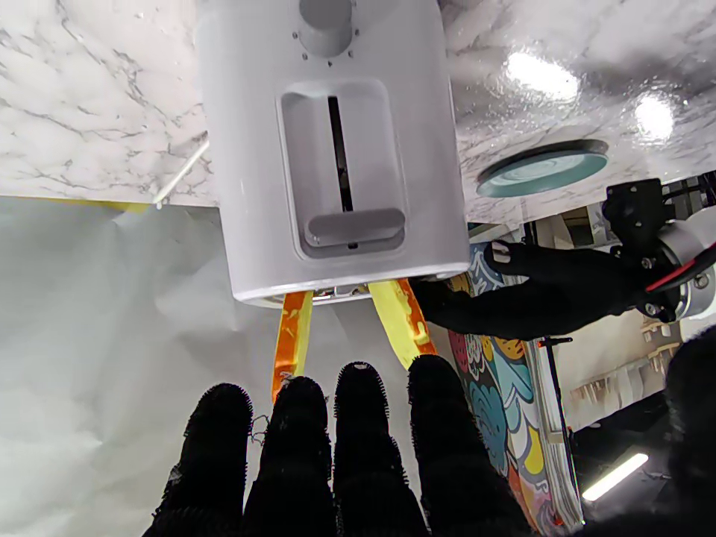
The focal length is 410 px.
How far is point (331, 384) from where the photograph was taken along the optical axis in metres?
0.93

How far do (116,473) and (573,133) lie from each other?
0.89 m

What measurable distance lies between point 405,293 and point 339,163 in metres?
0.09

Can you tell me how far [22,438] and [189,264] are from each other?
40.2 centimetres

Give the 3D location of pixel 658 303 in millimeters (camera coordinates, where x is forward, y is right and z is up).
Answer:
(303, 231, -27)

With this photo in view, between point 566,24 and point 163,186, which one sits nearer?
point 566,24

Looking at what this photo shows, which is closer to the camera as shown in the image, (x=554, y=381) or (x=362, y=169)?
(x=362, y=169)

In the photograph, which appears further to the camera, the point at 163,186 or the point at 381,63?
the point at 163,186

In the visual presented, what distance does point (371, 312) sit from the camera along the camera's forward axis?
3.467 ft

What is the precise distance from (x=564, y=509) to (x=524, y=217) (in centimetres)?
94.4

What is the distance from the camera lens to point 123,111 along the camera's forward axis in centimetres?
32.7

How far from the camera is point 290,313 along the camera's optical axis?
24.3cm

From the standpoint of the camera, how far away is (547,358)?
4.369 feet

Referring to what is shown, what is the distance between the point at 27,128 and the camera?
13.08 inches

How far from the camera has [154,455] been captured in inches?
29.18

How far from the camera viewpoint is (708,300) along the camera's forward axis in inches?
11.40

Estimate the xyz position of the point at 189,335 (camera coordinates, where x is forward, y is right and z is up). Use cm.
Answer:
(85.2, -34.7, -13.8)

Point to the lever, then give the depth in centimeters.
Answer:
(353, 227), 18.5 centimeters
